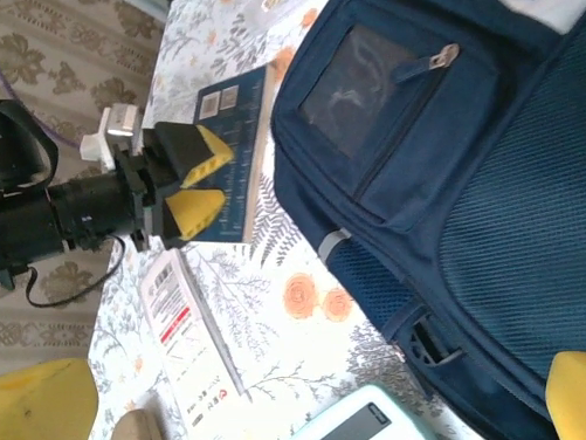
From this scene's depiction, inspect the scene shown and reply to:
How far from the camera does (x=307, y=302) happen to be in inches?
15.23

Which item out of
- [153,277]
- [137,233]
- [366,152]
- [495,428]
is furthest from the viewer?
[153,277]

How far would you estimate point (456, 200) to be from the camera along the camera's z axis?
0.22 meters

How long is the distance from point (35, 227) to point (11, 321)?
357 millimetres

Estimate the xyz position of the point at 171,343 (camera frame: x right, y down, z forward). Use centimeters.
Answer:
(-13.0, 13.2, 50.1)

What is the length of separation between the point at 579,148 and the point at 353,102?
15.2 centimetres

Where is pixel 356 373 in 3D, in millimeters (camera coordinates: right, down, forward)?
(47, 114, 341)

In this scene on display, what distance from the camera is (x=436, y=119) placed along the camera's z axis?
0.25m

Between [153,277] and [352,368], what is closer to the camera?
[352,368]

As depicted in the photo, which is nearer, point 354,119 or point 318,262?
point 354,119

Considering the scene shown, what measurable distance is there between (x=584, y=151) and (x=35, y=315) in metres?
0.68

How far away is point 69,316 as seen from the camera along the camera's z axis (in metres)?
0.68

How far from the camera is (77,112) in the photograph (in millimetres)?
665

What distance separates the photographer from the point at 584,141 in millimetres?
188

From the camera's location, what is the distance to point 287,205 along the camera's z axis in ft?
1.23

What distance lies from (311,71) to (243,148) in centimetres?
14.6

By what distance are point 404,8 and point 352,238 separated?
156mm

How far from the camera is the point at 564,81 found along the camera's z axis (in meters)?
0.20

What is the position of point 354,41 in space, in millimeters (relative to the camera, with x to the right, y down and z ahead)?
(45, -128, 321)

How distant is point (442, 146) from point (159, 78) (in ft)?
1.69

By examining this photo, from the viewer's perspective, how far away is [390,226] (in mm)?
261

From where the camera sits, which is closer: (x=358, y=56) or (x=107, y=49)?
(x=358, y=56)

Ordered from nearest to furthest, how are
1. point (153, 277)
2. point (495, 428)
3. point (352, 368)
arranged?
point (495, 428) < point (352, 368) < point (153, 277)
